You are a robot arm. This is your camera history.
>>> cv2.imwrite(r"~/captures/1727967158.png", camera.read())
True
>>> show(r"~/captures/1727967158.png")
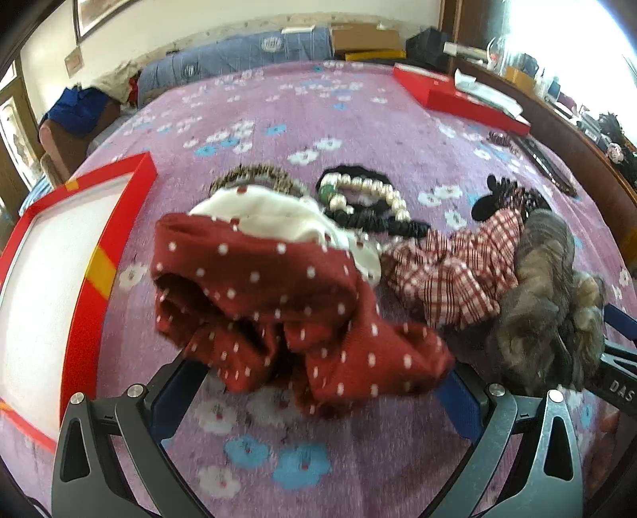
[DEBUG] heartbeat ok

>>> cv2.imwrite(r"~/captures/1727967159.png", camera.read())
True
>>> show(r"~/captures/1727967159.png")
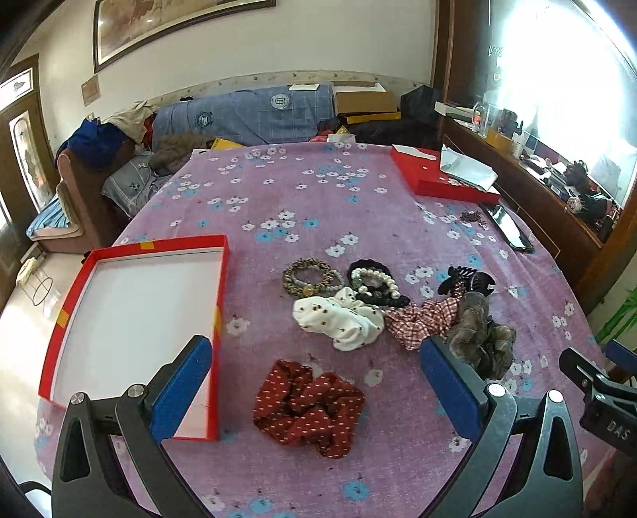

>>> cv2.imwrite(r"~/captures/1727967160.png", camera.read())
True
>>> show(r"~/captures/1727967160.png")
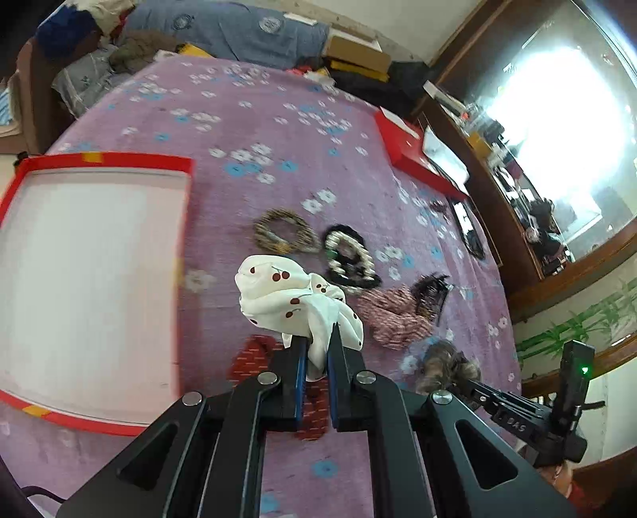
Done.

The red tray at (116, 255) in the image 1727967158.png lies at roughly 5.4 inches from the camera.
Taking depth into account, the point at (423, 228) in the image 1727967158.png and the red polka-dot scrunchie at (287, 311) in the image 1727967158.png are 4.1 inches apart.
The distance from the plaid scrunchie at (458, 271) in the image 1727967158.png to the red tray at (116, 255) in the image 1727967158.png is 8.5 inches.
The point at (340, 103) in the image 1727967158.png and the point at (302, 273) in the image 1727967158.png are 12.8 inches apart.
